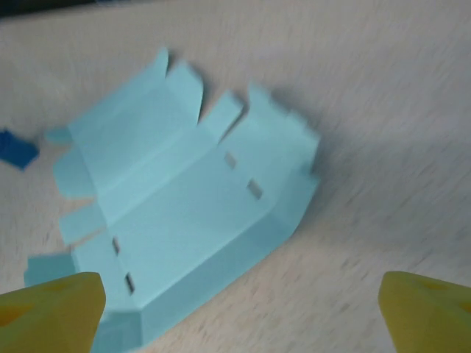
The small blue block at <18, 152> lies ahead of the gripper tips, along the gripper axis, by 27.7 cm.
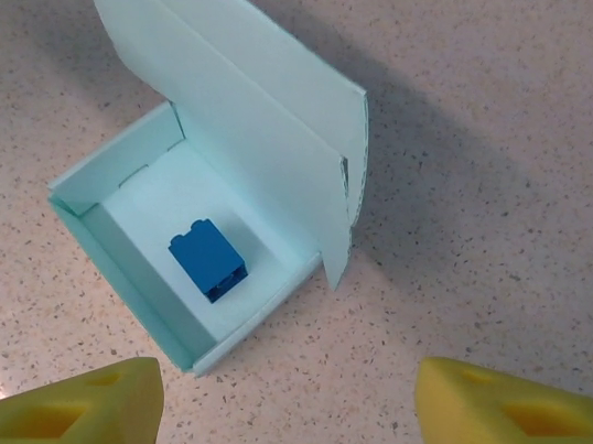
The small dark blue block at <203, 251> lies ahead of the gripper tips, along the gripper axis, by 16.2 cm.
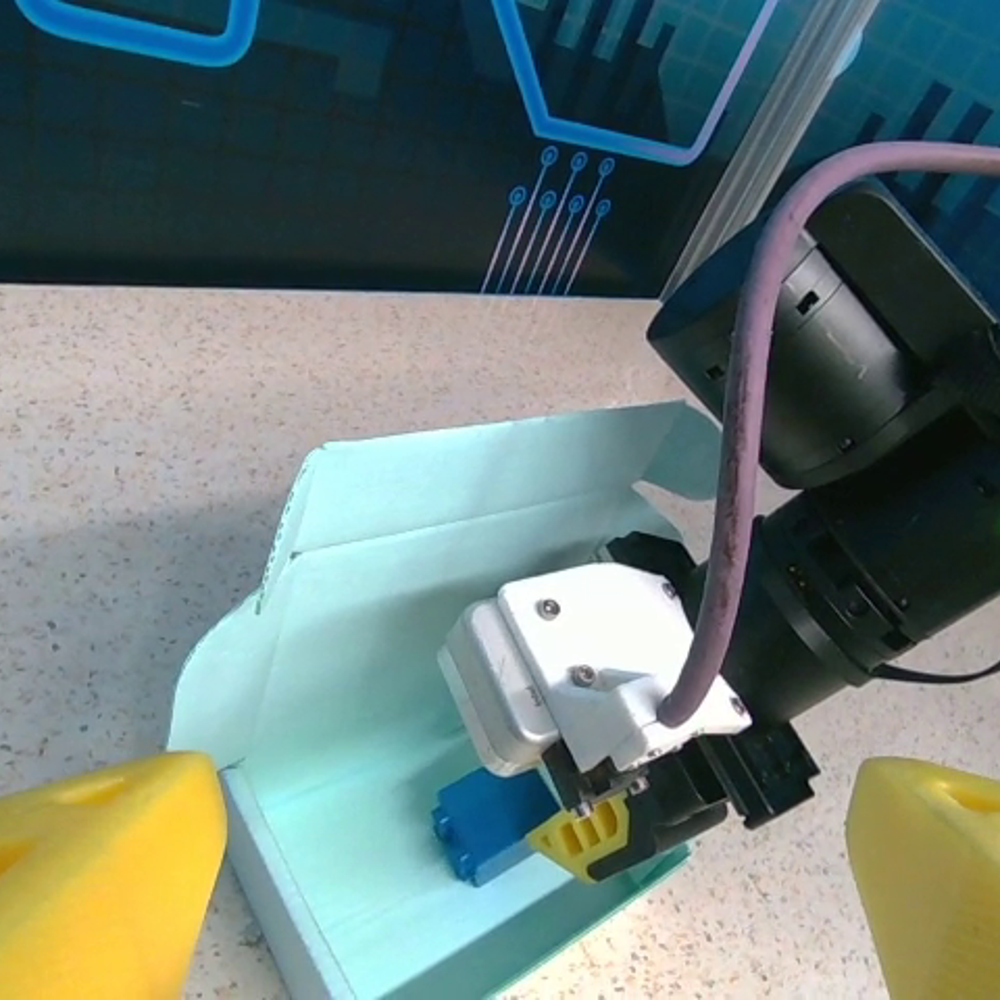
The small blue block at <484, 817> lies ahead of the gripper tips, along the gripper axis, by 15.2 cm.
